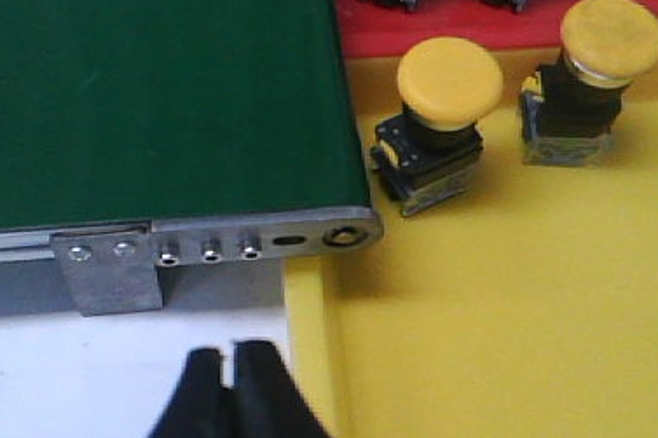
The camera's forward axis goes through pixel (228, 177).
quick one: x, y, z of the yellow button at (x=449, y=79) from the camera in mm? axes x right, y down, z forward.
(79, -35, 309)
